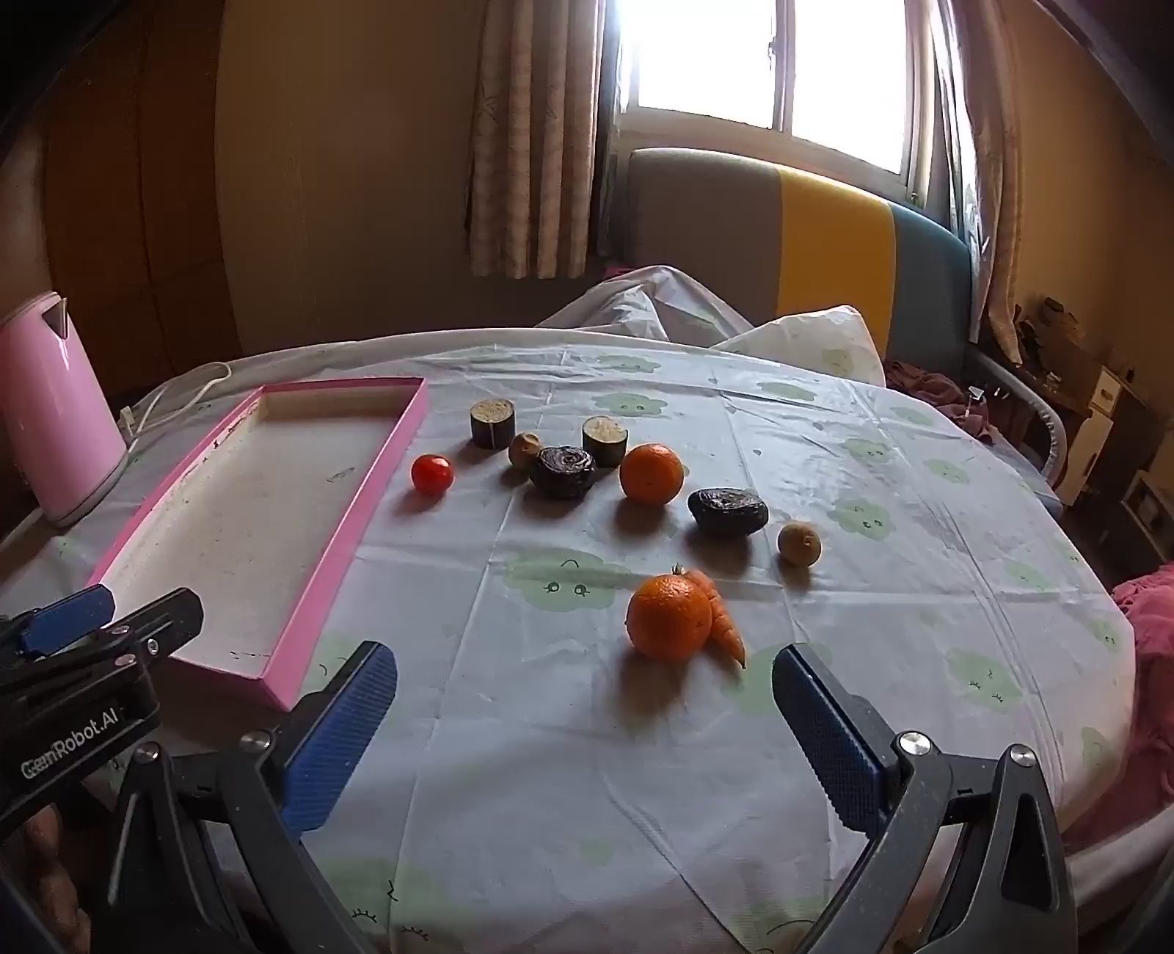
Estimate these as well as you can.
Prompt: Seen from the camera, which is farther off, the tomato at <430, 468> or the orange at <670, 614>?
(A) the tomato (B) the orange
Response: (A)

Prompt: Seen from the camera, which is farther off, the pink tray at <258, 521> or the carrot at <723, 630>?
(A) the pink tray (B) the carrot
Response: (A)

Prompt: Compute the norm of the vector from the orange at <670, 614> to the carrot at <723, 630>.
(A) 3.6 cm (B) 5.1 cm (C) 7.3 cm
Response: (A)

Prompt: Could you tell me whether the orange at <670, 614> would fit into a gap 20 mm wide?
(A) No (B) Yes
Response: (A)

